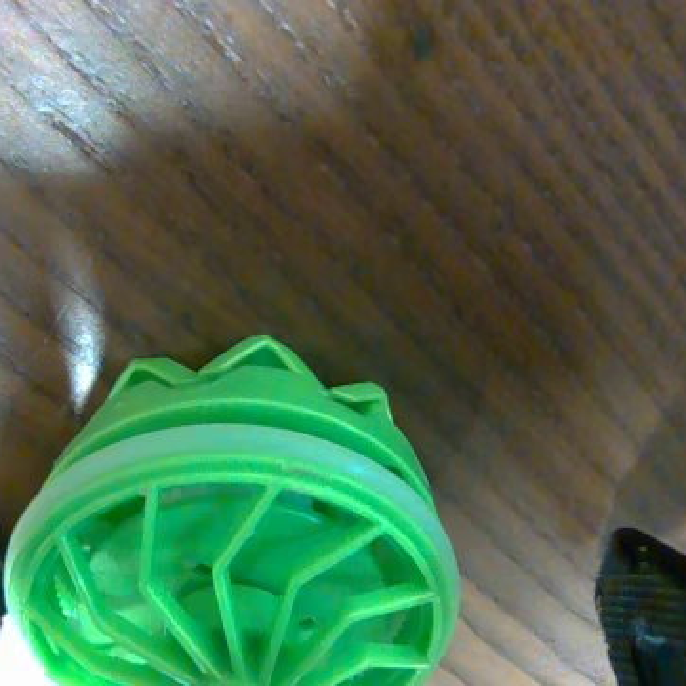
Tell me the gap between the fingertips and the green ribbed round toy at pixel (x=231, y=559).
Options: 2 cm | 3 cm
3 cm
